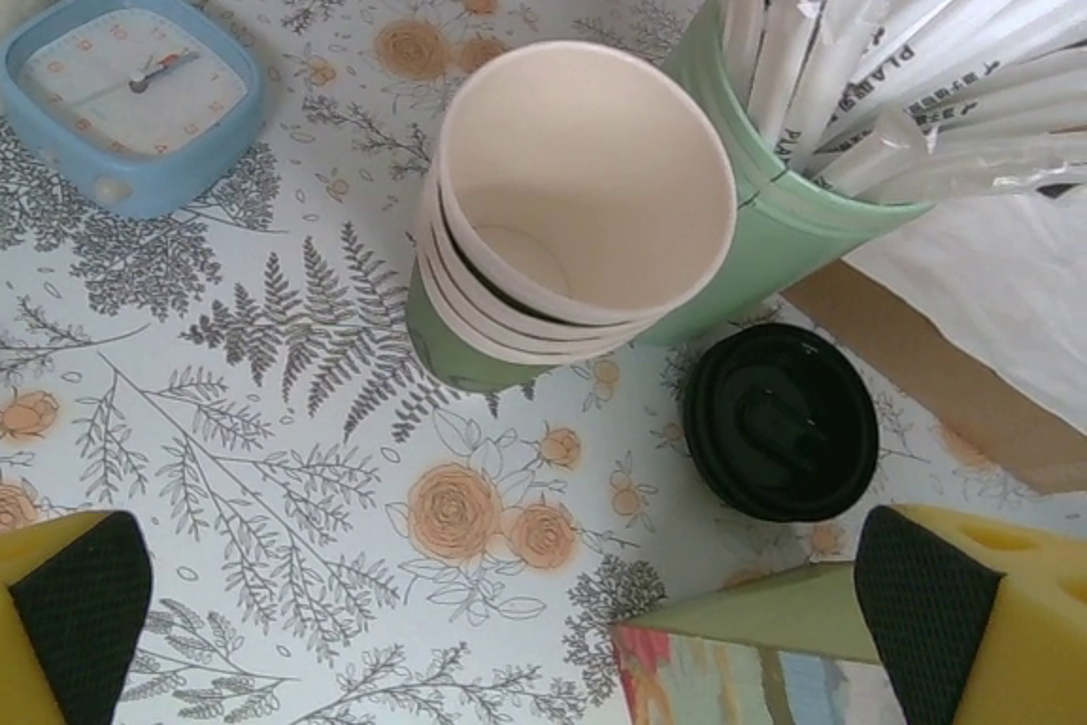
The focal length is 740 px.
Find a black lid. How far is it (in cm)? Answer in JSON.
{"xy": [778, 408], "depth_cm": 35.1}
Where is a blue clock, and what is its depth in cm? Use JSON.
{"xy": [119, 87], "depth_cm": 31.2}
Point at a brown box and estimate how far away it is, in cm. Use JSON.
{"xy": [1018, 433], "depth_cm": 36.5}
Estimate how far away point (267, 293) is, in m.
0.33
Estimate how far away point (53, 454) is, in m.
0.29
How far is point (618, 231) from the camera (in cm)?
26.9
